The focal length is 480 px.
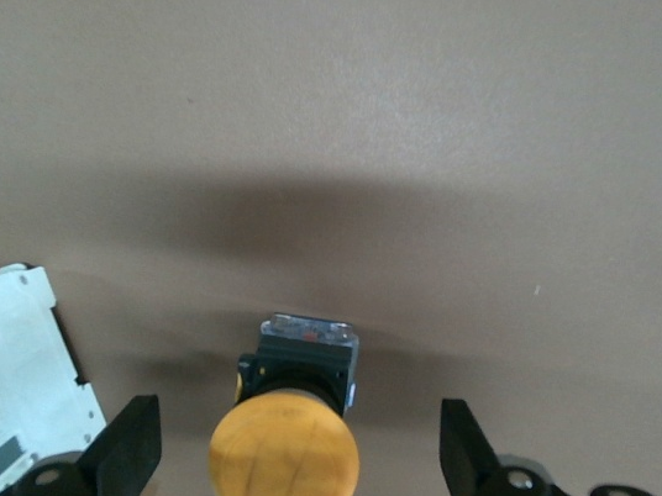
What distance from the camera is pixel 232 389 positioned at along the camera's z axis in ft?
0.654

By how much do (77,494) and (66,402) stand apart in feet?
0.317

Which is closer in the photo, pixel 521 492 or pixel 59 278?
pixel 521 492

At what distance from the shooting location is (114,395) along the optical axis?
0.201 metres

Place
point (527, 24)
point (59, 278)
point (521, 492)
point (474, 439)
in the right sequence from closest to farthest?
point (521, 492), point (474, 439), point (527, 24), point (59, 278)

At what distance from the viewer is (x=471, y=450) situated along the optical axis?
11.8cm

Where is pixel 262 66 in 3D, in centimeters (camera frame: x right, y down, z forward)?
(-2.6, -6.8, 17.7)

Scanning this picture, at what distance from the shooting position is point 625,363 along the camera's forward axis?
0.194 metres

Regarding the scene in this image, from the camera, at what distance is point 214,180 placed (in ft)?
0.605

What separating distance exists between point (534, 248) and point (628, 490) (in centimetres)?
10.3

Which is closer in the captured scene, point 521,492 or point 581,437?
point 521,492

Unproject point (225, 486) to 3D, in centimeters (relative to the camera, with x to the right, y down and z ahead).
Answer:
(-2.6, 5.9, 12.0)

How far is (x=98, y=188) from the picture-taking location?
0.609 feet

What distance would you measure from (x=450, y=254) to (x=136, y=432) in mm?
124

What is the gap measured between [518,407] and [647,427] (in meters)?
0.056

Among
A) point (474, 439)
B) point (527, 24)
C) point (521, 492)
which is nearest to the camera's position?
point (521, 492)

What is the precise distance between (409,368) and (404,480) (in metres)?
0.051

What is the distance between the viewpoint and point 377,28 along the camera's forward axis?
6.82 inches

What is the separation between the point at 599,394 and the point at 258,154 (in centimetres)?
16.9

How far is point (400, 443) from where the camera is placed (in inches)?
7.96

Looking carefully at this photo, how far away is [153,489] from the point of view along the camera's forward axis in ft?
0.683

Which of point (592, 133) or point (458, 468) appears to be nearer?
point (458, 468)

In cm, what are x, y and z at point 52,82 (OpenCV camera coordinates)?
(-10.5, -6.3, 17.9)
